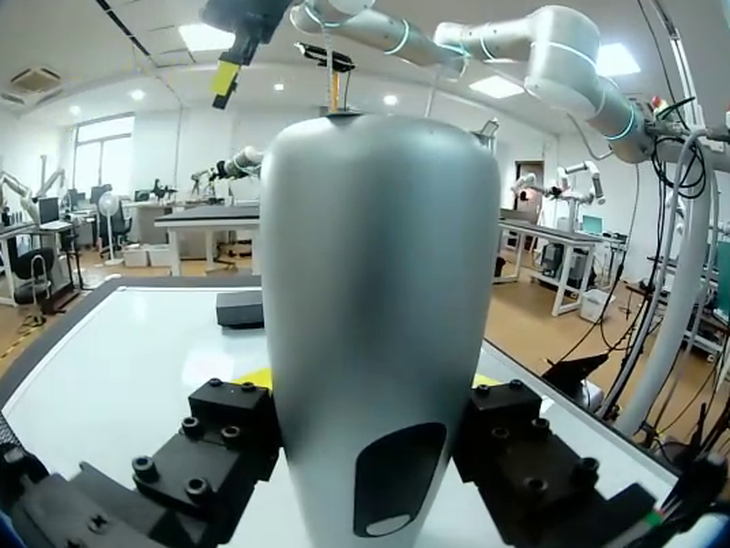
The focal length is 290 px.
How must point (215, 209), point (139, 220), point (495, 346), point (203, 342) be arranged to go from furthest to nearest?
point (139, 220), point (215, 209), point (495, 346), point (203, 342)

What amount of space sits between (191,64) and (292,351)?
4.17 m

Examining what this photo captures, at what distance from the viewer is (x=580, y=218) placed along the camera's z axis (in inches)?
144.84

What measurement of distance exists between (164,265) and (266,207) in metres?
3.79

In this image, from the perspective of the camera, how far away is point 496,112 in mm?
4155

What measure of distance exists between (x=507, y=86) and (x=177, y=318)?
4259mm

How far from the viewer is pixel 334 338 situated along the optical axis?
0.06m

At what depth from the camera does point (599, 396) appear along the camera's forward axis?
739mm

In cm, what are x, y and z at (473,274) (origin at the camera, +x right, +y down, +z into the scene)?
(2.5, 0.0, 6.3)

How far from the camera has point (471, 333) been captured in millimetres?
68

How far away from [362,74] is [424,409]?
13.776ft

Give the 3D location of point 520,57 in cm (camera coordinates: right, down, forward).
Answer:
(27.5, -37.8, 34.4)

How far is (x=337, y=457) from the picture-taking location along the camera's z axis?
6.9cm

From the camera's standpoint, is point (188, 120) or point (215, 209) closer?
point (215, 209)

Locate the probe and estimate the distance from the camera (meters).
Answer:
(380, 338), 0.060 meters

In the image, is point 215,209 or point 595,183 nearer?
point 215,209

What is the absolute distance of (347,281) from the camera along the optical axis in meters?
0.06

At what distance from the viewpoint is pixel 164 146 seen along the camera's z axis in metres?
3.75
